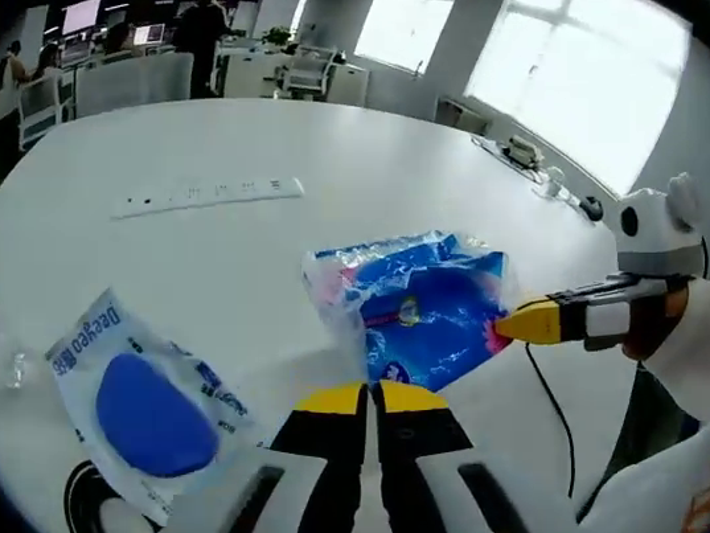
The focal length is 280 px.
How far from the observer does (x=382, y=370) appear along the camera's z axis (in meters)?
0.126

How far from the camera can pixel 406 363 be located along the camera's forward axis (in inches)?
5.56

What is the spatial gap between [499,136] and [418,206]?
84.25 inches

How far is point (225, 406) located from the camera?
16.7 centimetres

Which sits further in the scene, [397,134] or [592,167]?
[592,167]

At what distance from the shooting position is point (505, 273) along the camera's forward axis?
0.183m

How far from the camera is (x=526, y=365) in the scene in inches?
10.80

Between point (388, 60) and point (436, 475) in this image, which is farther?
point (388, 60)

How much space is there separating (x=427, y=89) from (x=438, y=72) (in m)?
0.238

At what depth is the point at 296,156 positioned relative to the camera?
0.487 meters

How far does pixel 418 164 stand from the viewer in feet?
2.074

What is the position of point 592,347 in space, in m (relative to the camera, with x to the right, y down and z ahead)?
(0.154, 0.055, 0.127)

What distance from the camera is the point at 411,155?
0.665m

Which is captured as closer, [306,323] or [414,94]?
[306,323]

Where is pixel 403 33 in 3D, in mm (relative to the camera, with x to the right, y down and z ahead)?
(559, -2898, 2551)

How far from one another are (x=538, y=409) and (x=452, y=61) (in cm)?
302.1

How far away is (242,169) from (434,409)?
0.434 metres

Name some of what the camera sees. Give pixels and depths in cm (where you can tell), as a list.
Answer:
- blue-pad pouch (139, 401)
- blue packet (417, 308): 15.9 cm
- white strip (198, 193): 33.7 cm
